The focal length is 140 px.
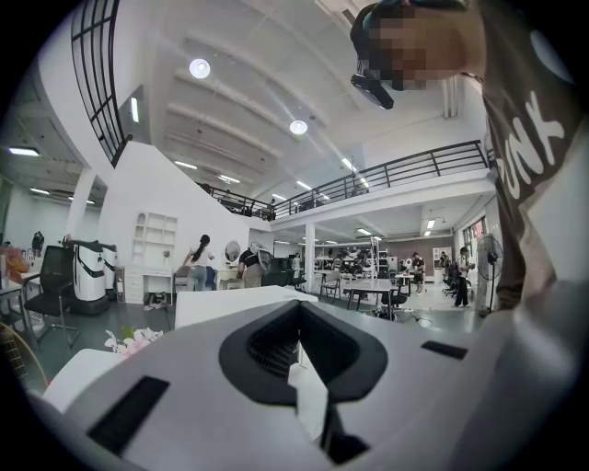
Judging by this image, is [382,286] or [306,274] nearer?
[382,286]

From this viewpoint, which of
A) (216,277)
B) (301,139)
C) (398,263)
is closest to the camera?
(216,277)

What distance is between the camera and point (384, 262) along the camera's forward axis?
6057mm

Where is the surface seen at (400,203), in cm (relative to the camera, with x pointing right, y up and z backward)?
(229.6, 67.9, -258.9)

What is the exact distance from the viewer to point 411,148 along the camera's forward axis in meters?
2.618

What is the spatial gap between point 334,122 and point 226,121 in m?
3.731

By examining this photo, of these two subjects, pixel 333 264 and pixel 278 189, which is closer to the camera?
pixel 333 264

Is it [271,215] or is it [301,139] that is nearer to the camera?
[301,139]

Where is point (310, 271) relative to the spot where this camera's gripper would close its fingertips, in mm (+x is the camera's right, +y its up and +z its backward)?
(435, -1074, -3992)

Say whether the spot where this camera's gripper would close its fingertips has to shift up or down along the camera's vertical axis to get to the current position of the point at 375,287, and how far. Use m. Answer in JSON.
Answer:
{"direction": "down", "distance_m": 0.697}

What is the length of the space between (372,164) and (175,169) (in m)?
5.149

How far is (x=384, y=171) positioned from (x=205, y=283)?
17.141ft

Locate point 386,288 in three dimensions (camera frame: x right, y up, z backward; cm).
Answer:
(125.5, -74.4, -164.8)

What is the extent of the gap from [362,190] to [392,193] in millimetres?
1113

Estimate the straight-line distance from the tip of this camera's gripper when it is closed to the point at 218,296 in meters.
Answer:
0.461

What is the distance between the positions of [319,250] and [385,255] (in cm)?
405.0

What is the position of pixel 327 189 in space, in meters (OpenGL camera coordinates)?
(1.022, 1.468, -4.371)

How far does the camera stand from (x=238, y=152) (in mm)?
5169

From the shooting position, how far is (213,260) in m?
3.239

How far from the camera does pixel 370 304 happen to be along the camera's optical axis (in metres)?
2.832

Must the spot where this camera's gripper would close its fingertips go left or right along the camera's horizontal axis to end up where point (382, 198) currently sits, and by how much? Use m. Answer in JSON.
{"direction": "right", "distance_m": 2.031}

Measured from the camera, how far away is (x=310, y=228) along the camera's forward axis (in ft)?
14.502

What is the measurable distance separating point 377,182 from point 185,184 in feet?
16.023

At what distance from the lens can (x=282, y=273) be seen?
158.3 centimetres

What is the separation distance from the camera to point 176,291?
94.98 inches

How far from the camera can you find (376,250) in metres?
3.293

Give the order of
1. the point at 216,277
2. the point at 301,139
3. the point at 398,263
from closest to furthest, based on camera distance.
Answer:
the point at 216,277
the point at 301,139
the point at 398,263
